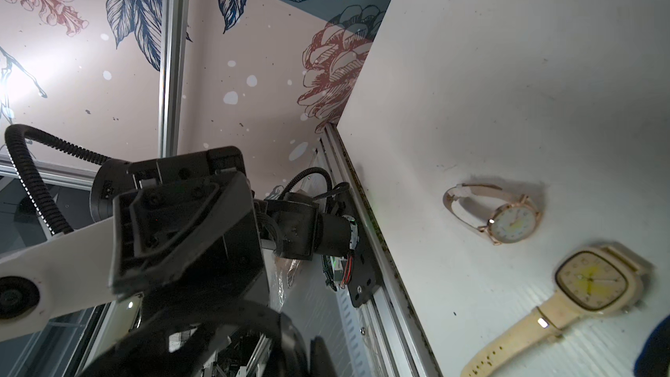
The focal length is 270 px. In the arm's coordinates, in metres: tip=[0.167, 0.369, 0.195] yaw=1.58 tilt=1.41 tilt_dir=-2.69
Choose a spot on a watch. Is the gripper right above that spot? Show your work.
Watch: pixel (512, 223)
Where the gripper would land: (615, 375)
Error right in the picture ≈ -0.001 m
Error up in the picture ≈ 0.089 m
Picture right, in the arm's axes = (cos(yaw), sin(yaw)) = (cos(1.58), sin(1.58)) = (-0.009, 1.000)
Picture up, in the arm's axes = (-sin(yaw), cos(yaw)) = (-1.000, -0.009)
Move = error right × picture right + error up × picture up = -0.001 × (-0.009, 1.000) + 0.089 × (-1.000, -0.009) = (-0.089, -0.002) m
Goal = tip + move = (0.167, 0.369) + (-0.089, -0.002) = (0.078, 0.367) m
Length of the move = √((-0.089)² + (-0.002)²) = 0.089 m
Lined up (within 0.02 m)? 0.089 ≥ 0.02, so no
